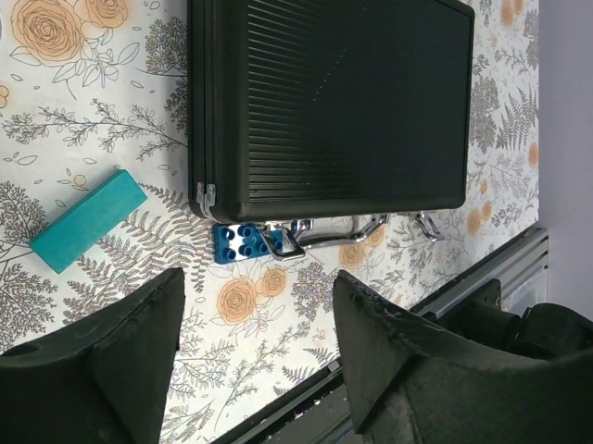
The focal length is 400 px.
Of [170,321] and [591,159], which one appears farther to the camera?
[591,159]

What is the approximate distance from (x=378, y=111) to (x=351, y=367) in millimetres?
263

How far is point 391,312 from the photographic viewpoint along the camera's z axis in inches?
4.01

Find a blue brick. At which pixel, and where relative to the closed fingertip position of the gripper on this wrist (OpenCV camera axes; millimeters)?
(246, 242), offset (-26, -3, 179)

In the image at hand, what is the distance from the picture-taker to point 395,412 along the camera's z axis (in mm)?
79

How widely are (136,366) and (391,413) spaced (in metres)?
0.057

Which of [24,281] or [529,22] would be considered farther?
[529,22]

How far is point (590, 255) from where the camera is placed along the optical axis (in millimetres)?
745

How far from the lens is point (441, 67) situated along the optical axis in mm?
390

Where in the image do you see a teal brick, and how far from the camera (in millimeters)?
(89, 220), 242 millimeters

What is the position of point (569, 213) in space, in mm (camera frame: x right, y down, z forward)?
(481, -15, 747)

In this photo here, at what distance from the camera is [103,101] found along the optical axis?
25.2 cm

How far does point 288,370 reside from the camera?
1.271 ft

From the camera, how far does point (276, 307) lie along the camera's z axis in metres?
0.369

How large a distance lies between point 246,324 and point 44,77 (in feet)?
0.789

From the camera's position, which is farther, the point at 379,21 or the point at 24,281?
the point at 379,21

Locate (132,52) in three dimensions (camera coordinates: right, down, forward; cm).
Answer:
(-11.2, -11.6, 26.2)

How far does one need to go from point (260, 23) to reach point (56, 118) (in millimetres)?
142

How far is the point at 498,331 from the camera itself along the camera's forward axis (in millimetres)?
542
